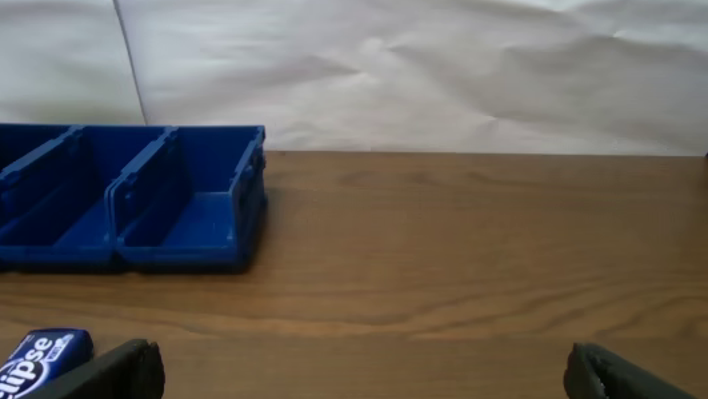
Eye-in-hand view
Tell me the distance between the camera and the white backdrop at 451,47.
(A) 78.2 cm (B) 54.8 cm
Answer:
B
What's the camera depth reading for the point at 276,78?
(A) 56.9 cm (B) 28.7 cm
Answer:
A
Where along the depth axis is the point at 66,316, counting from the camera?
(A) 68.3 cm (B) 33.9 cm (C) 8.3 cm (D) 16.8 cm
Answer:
B
